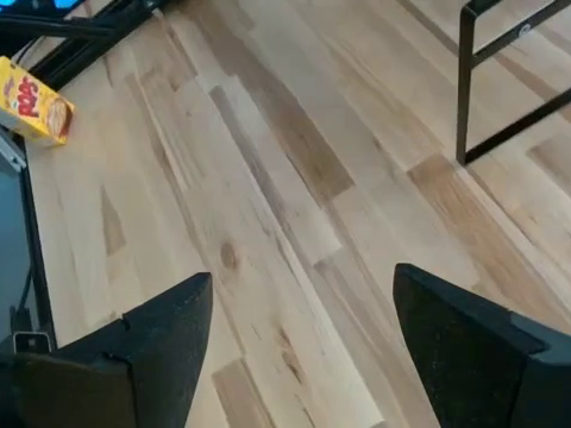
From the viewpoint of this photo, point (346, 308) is 35.8 cm away.
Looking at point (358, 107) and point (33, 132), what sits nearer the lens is point (358, 107).
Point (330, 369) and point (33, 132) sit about 53.2 cm from each other.
